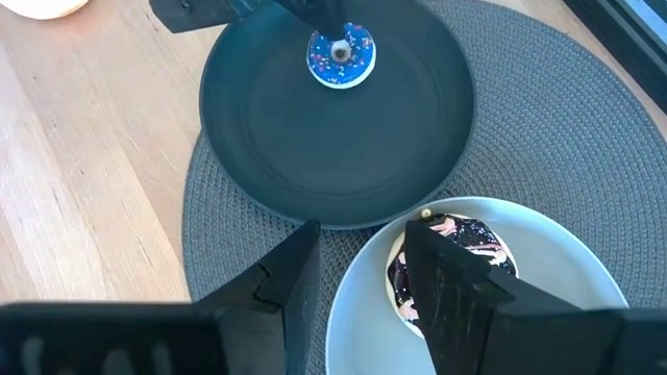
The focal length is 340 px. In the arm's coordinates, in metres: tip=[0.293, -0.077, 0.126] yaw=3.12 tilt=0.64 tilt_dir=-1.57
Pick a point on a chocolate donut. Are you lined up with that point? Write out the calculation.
Chocolate donut: at (477, 235)
Where the gripper would land if it went straight down: (351, 266)
Gap right in the picture ~ 0.080 m
Gap up in the picture ~ 0.018 m
Picture right, in the arm's axes = (cos(yaw), sin(yaw)) = (cos(3.12), sin(3.12)) = (-1.000, 0.022)
Picture up, in the arm's axes = (-sin(yaw), cos(yaw)) = (-0.022, -1.000)
Move = gap right * picture right + gap up * picture up = 0.080 * (-1.000, 0.022) + 0.018 * (-0.022, -1.000) = (-0.080, -0.016) m
Goal = tip + move = (0.293, -0.077) + (-0.080, -0.016) = (0.213, -0.093) m
Length of the move = sqrt((-0.080)**2 + (-0.016)**2) = 0.082 m
Lined up (within 0.02 m)? 0.082 >= 0.02, so no
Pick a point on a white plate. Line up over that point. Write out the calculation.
White plate: at (542, 259)
Where the gripper would land if it went straight down: (351, 266)
Gap right in the picture ~ 0.134 m
Gap up in the picture ~ 0.005 m
Picture right, in the arm's axes = (cos(yaw), sin(yaw)) = (cos(3.12), sin(3.12)) = (-1.000, 0.022)
Picture up, in the arm's axes = (-sin(yaw), cos(yaw)) = (-0.022, -1.000)
Move = gap right * picture right + gap up * picture up = 0.134 * (-1.000, 0.022) + 0.005 * (-0.022, -1.000) = (-0.134, -0.002) m
Goal = tip + move = (0.293, -0.077) + (-0.134, -0.002) = (0.159, -0.079) m
Length of the move = sqrt((-0.134)**2 + (-0.002)**2) = 0.134 m
Lined up before the move (within 0.02 m)? 0.134 >= 0.02, so no
